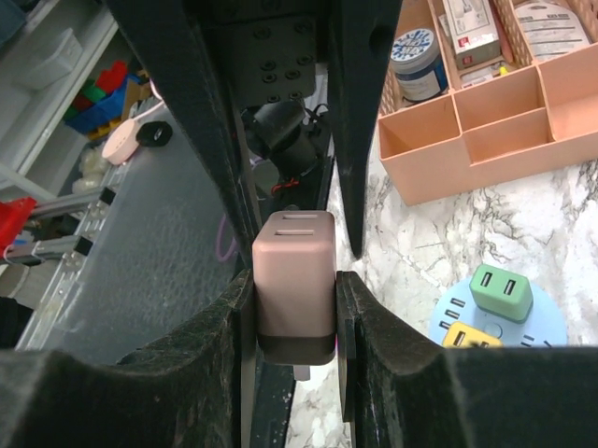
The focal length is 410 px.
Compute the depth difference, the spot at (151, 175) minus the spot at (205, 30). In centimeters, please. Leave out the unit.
68.0
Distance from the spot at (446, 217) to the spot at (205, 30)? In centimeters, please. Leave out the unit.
36.3
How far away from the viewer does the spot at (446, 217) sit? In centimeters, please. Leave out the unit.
43.9
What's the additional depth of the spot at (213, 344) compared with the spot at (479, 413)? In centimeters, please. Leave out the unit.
4.8
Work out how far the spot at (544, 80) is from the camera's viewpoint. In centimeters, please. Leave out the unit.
38.3
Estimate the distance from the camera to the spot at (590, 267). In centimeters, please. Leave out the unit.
34.1
